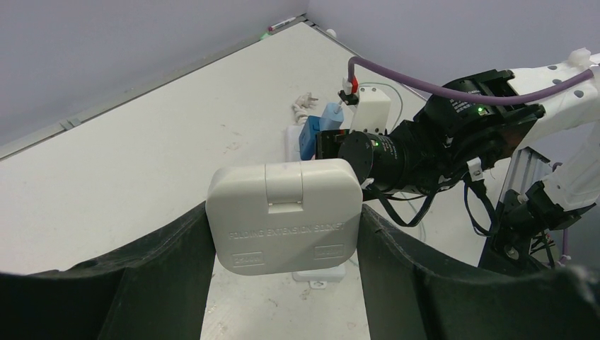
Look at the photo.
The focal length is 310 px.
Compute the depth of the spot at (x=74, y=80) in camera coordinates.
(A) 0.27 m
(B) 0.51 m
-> (B)
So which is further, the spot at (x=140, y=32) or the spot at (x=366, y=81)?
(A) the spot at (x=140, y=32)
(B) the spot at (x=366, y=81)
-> (B)
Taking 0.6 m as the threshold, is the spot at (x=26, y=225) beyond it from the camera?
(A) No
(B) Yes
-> (A)
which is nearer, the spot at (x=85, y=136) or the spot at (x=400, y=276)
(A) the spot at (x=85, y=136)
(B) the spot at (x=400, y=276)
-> (B)
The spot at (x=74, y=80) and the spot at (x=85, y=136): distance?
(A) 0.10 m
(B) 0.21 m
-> (A)
